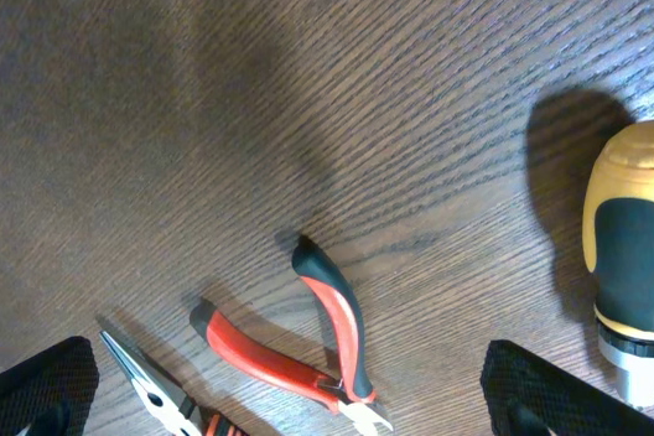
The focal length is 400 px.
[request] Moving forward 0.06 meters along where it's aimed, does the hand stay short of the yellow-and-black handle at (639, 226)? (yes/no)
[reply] no
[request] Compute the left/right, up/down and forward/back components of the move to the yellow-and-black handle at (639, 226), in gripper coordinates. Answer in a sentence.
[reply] Using the gripper's own axes, the move from the fingertips to the yellow-and-black handle at (639, 226) is 3.7 inches to the right, 0.9 inches up and 1.0 inches forward.
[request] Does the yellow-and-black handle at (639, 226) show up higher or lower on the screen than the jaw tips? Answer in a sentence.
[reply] In the camera image, the yellow-and-black handle at (639, 226) appears higher than the jaw tips.
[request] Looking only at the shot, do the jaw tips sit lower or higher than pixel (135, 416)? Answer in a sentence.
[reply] The jaw tips are higher in the shot.
